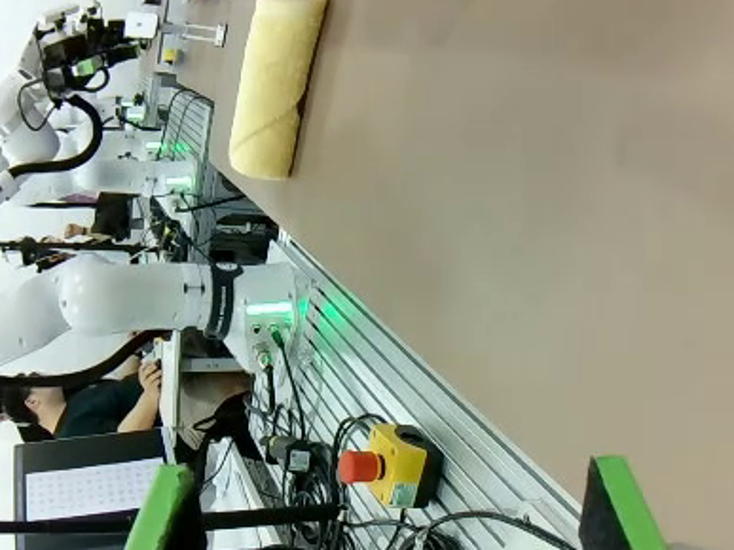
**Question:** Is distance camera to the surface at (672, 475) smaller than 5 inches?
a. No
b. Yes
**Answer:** a

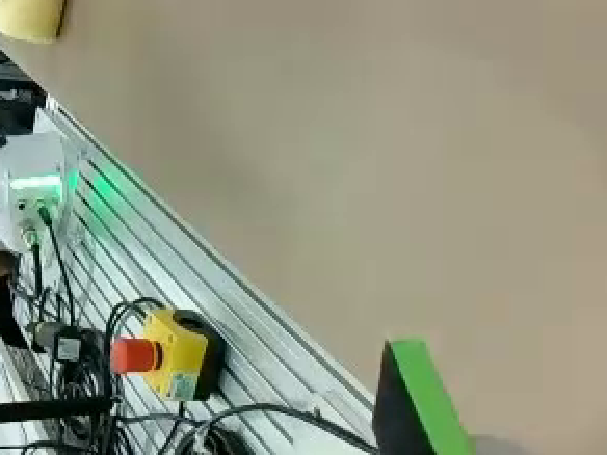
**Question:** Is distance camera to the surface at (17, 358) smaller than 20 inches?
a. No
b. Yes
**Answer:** a

